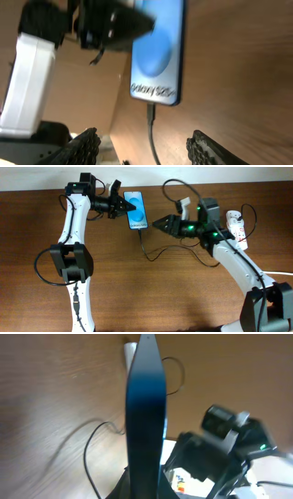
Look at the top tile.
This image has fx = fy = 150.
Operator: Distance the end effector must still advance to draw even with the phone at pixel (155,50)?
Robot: 8.8cm
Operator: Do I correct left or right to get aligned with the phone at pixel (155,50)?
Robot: Right
